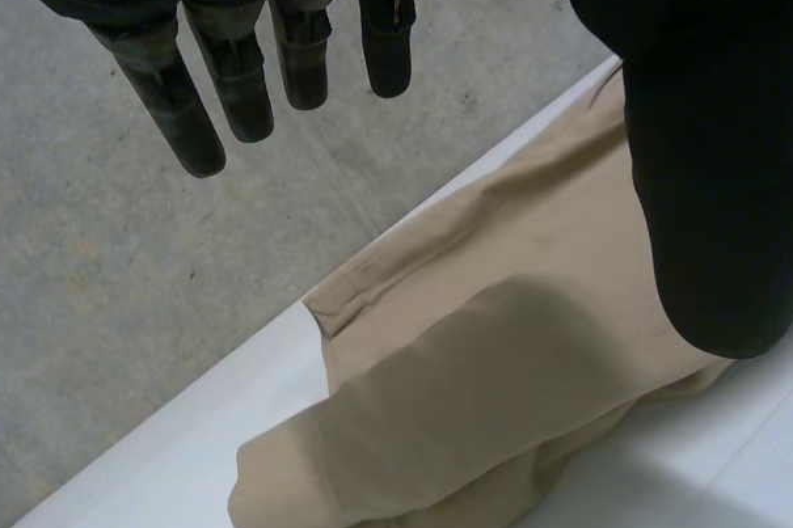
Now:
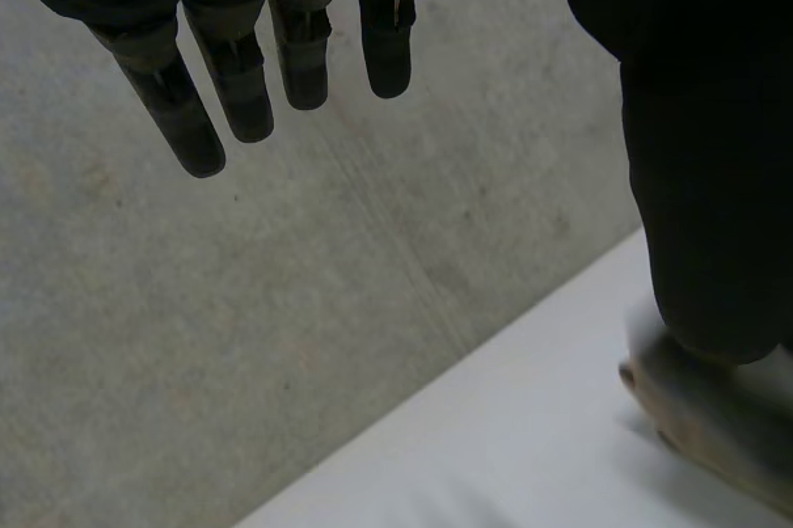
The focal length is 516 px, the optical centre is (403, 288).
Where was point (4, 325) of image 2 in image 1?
out of view
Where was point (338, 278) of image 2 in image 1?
[238, 159]
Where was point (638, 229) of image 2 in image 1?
[547, 107]
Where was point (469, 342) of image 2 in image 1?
[380, 224]
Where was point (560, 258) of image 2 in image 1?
[469, 137]
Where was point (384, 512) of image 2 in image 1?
[286, 372]
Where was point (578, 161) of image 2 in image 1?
[485, 35]
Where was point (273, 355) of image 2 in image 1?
[174, 242]
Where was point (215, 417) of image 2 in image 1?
[118, 307]
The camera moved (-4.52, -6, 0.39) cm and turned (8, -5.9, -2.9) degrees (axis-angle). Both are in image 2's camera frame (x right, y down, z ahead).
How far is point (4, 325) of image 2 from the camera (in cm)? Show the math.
Same point in image 1: out of view, so can't triangulate
Depth ~ 53.5 cm
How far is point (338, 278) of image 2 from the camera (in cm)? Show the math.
Same point in image 1: (238, 159)
Lens distortion: small
Without the rotation = (238, 159) rotated by (-8, 5.9, 2.9) degrees = (303, 229)
Shift in y = 229 - 278 = -49 px
Pixels from centre = 229 - 288 = -59 px
Depth = (focal length * move down - pixels from centre * move ahead) / shift = (516 * (-6) - (-59) * 0.39) / (-49) = (-3096 - (-23.01)) / (-49) = -3072.99 / (-49) = 62.7 cm
